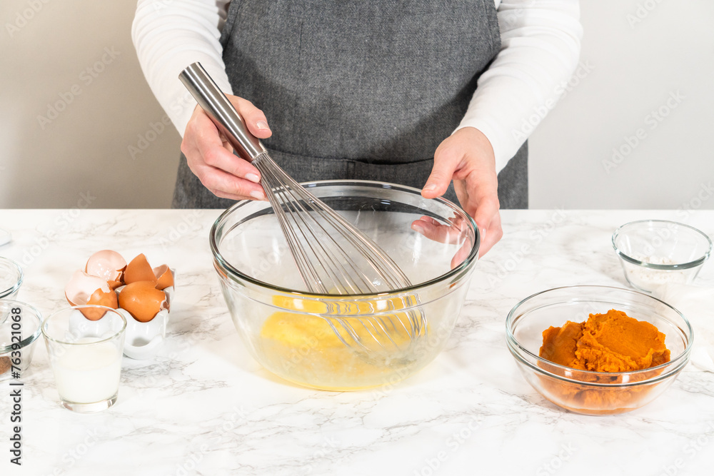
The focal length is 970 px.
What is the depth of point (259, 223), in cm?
96.5
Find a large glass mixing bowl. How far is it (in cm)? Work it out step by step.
Location: (320, 317)
Edges: (228, 305), (472, 268)
Size in the image = sqrt((472 - 228)^2 + (305 - 268)^2) = 247 px
True size: about 21.5 cm
Distance from the camera = focal length * true size / size in the image = 970 * 21.5 / 247 = 84.4 cm
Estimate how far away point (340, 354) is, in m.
0.832
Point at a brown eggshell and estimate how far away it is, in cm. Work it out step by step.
Location: (90, 294)
Edges: (69, 281), (116, 308)
Size in the image = sqrt((116 - 69)^2 + (308 - 281)^2) = 54 px
True size: about 4.9 cm
Distance from the camera = focal length * true size / size in the image = 970 * 4.9 / 54 = 88.0 cm
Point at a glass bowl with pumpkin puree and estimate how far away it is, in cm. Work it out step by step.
Location: (598, 347)
Edges: (507, 340), (688, 354)
Size in the image = sqrt((688 - 507)^2 + (354 - 340)^2) = 182 px
True size: about 15.7 cm
Distance from the camera = focal length * true size / size in the image = 970 * 15.7 / 182 = 83.7 cm
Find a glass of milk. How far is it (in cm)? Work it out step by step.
Location: (86, 355)
Edges: (82, 305), (89, 411)
Size in the image = sqrt((89 - 82)^2 + (411 - 305)^2) = 106 px
True size: about 8.9 cm
Distance from the camera = focal length * true size / size in the image = 970 * 8.9 / 106 = 81.4 cm
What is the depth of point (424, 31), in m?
1.168
